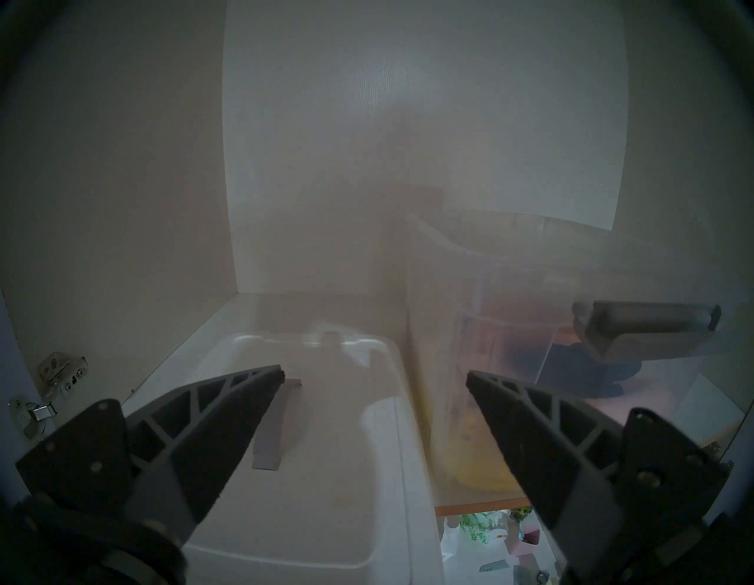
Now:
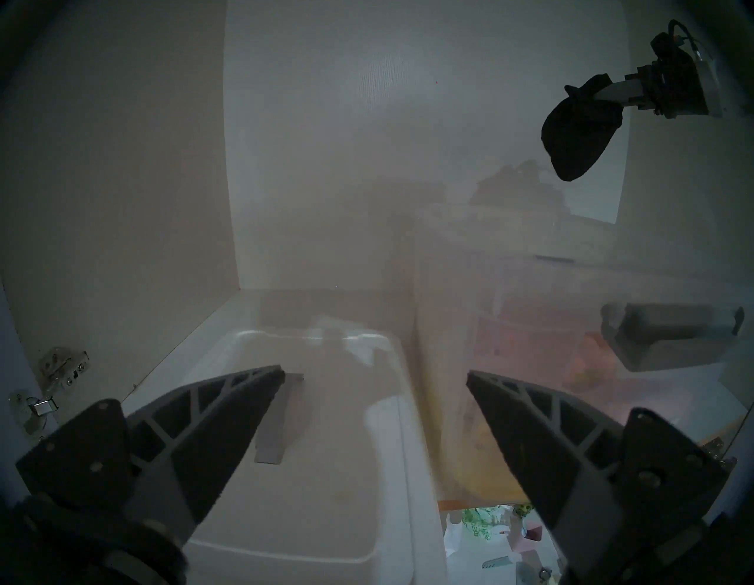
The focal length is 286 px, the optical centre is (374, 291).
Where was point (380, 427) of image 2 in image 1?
[377, 432]
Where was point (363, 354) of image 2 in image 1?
[360, 356]
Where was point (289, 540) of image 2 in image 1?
[287, 545]
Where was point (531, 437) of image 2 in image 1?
on the gripper
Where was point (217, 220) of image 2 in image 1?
[214, 224]
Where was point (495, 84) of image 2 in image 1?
[491, 88]
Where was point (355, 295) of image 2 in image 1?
[352, 299]
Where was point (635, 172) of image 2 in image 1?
[631, 175]
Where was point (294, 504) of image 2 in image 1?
[292, 509]
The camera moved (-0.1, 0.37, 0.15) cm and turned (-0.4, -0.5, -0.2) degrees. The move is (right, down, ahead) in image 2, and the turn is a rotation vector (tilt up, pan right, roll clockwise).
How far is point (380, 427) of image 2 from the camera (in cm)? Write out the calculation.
Match in image 1: (377, 432)
Lens distortion: small
Without the rotation = (377, 432) rotated by (0.4, 0.5, 0.2) degrees = (379, 430)
Shift in y = 430 - 427 = 3 px, too small to triangulate
Estimated depth ≈ 29.5 cm
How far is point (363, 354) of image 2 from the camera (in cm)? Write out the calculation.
Match in image 1: (360, 356)
Lens distortion: small
Without the rotation = (360, 356) rotated by (0.4, 0.5, 0.2) degrees = (362, 354)
Shift in x = 362 - 363 = -1 px, too small to triangulate
Estimated depth ≈ 42.7 cm
